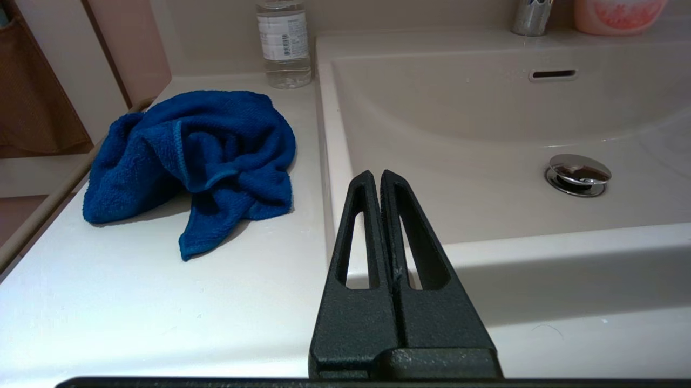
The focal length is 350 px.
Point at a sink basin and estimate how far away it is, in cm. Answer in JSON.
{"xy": [485, 135], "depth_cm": 47.8}
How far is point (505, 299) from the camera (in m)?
0.199
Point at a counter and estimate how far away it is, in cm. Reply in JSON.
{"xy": [135, 301], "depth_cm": 20.9}
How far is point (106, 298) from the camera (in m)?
0.210
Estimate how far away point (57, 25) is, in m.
0.447
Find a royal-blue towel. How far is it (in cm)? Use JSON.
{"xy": [194, 156], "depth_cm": 25.1}
